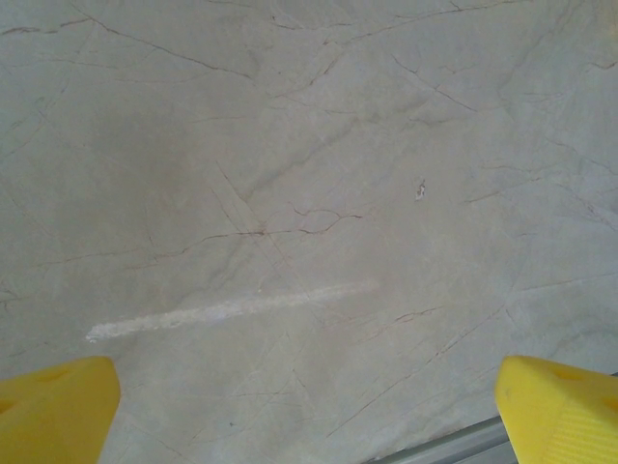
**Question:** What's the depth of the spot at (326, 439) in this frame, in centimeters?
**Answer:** 21.4 cm

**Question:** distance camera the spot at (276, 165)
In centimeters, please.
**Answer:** 17.0 cm

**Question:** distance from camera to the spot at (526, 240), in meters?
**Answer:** 0.241 m

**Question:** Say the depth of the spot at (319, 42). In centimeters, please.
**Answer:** 16.5 cm

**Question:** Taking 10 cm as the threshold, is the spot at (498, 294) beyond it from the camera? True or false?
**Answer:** True

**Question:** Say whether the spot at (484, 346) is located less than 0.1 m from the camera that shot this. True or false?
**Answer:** False

